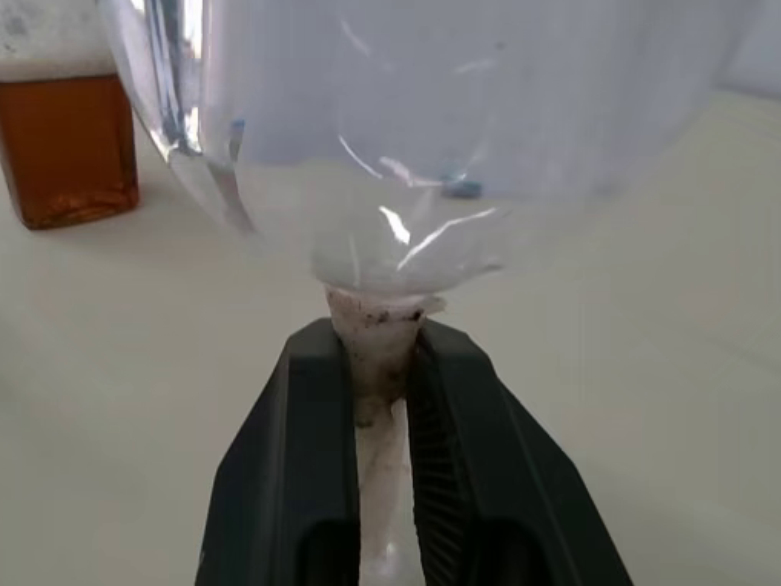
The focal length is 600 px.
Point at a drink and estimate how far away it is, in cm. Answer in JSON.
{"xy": [51, 149], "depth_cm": 24.8}
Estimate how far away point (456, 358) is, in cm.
7.9
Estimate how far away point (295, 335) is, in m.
0.085
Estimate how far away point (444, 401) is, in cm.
7.3
